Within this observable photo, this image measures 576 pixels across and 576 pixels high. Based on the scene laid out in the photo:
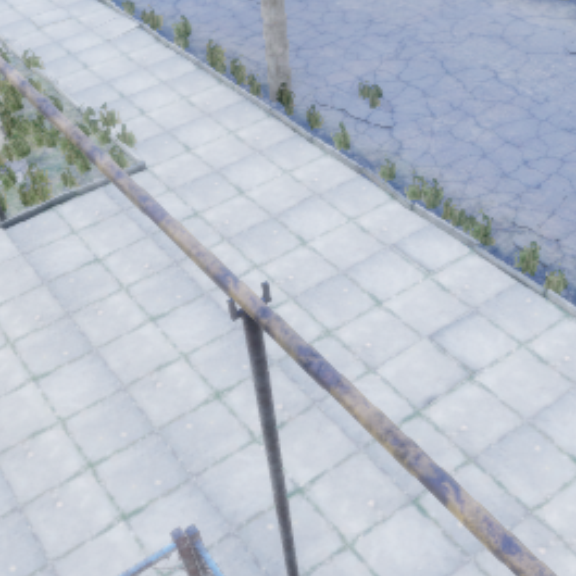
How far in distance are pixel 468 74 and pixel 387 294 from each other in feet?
24.4

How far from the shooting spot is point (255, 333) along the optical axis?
4568mm

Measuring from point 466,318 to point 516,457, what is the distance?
260 cm

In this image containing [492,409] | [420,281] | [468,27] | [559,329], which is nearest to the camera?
[492,409]

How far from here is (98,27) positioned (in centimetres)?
1988

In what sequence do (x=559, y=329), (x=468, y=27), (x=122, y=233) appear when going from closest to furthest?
(x=559, y=329) → (x=122, y=233) → (x=468, y=27)

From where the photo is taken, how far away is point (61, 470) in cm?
902

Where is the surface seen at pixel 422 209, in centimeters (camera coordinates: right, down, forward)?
(236, -125, 1253)

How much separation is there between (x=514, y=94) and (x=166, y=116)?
743cm

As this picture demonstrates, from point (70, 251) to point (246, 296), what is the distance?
903cm

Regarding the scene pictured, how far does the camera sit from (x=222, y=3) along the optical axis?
67.3 feet

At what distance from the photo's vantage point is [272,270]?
1182cm

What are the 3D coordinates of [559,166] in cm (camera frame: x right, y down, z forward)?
(506, -213, 1346)

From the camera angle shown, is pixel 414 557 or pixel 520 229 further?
pixel 520 229

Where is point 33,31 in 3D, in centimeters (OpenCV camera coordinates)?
(-672, -654, 2008)

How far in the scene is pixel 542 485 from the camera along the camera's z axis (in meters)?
8.26

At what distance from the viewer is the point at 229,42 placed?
18618mm

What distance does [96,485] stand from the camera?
8.79 m

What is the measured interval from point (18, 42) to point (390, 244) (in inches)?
503

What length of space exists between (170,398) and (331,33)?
1192 centimetres

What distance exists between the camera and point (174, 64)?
58.9 feet

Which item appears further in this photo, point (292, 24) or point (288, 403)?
point (292, 24)

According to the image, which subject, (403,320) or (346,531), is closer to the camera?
(346,531)
